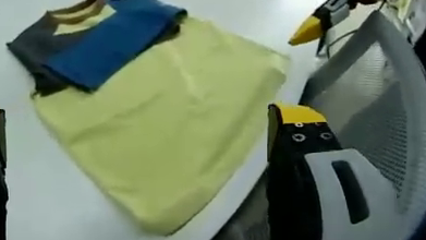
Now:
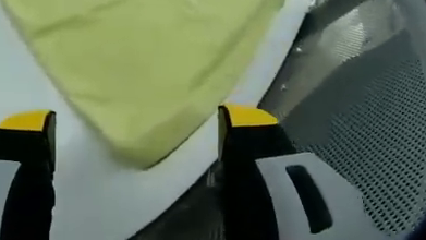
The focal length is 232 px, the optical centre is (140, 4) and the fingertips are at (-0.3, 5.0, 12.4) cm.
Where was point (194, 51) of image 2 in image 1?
[203, 143]
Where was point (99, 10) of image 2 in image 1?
[120, 117]
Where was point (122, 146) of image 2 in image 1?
[149, 221]
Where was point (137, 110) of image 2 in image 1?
[159, 195]
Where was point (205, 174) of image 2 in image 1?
[223, 228]
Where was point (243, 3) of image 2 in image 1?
[245, 89]
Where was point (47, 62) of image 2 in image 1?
[84, 164]
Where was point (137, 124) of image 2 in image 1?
[160, 205]
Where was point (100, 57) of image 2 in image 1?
[126, 157]
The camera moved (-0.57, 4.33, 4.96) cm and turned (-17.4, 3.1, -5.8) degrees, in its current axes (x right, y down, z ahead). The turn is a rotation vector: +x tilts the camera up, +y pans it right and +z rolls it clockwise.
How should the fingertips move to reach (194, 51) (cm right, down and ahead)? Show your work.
Same point in image 1: (203, 143)
Lens distortion: too large to triangulate
Depth ≈ 20.9 cm
Right of the camera ≈ 5.0 cm
Down from the camera ≈ 4.4 cm
Offset = (right, down, depth) - fingertips = (5.0, 4.4, 20.9) - (-0.3, 5.0, 12.4) = (5.3, -0.6, 8.5) cm
Between the fingers? no
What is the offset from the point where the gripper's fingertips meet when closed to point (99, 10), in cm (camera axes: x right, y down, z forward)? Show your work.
Same point in image 1: (120, 117)
Lens distortion: too large to triangulate
Depth ≈ 22.9 cm
Right of the camera = (x - centre x) · depth / focal length = (99 - 140) · 22.9 / 232 = -4.0 cm
Down from the camera = (y - centre y) · depth / focal length = (10 - 4) · 22.9 / 232 = 0.6 cm
Offset = (right, down, depth) - fingertips = (-4.0, 0.6, 22.9) - (-0.3, 5.0, 12.4) = (-3.7, -4.4, 10.5) cm
Between the fingers? no
